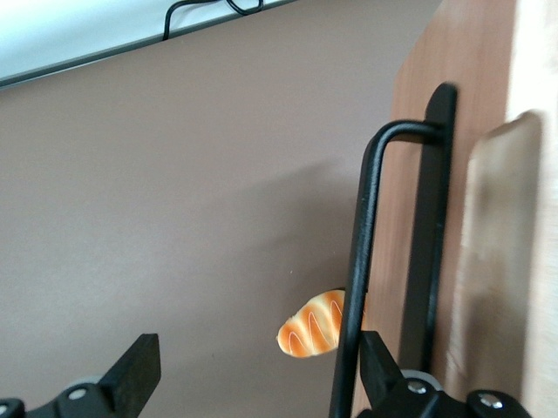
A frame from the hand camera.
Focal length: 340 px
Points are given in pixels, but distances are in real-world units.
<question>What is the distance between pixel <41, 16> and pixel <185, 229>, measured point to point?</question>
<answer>Roughly 28.6 centimeters.</answer>
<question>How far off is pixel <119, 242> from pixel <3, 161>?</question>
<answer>It's about 17.7 centimeters.</answer>
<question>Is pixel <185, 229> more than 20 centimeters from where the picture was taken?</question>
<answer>yes</answer>
